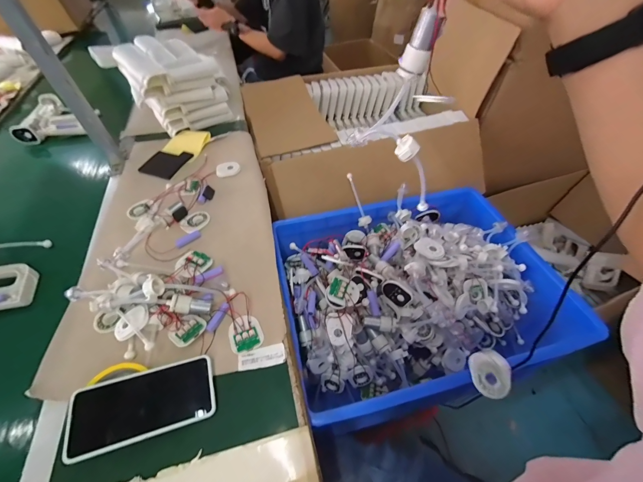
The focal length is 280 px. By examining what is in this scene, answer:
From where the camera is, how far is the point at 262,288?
0.494 meters

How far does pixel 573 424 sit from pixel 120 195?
159.4cm

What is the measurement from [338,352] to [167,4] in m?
2.092

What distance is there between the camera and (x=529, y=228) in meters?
1.319

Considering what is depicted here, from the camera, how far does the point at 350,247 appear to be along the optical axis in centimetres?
60.1

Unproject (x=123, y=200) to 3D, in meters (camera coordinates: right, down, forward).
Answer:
(-0.433, -0.090, 0.621)

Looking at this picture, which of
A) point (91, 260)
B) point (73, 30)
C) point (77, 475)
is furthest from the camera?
point (73, 30)

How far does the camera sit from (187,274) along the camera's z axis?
1.563 ft

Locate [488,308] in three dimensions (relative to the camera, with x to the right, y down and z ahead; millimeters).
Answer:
(341, 138, 581)

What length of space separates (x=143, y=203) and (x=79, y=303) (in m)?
0.235

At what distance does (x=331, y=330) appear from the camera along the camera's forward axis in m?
0.523

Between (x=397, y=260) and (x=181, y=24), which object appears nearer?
(x=397, y=260)

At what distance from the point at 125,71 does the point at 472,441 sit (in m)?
1.573

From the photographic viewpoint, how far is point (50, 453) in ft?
1.171

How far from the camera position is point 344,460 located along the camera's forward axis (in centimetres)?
52.1

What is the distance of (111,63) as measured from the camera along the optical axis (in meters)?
0.762

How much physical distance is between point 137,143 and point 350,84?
72.7cm

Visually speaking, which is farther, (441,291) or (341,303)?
(441,291)

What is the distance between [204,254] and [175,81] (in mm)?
464

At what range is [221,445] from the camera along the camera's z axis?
1.228 feet

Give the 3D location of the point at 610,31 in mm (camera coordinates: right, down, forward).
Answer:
(218, -158, 215)

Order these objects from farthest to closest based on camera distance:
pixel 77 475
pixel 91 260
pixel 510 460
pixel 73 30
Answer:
pixel 73 30, pixel 510 460, pixel 91 260, pixel 77 475
